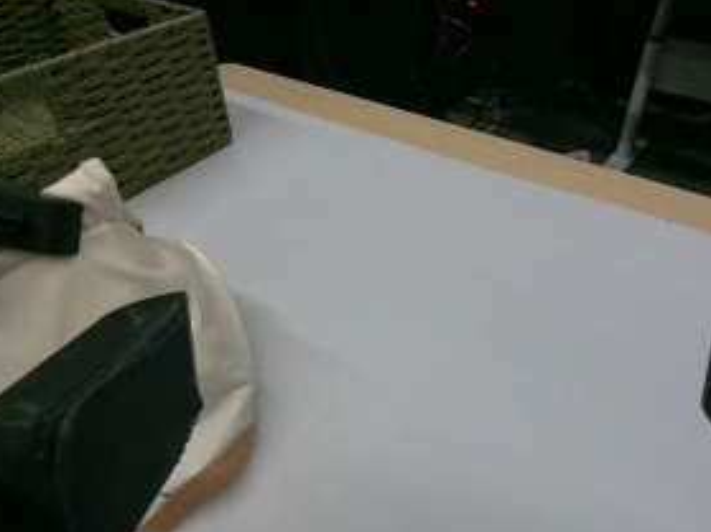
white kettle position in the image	No white kettle in view.
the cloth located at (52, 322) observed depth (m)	0.244
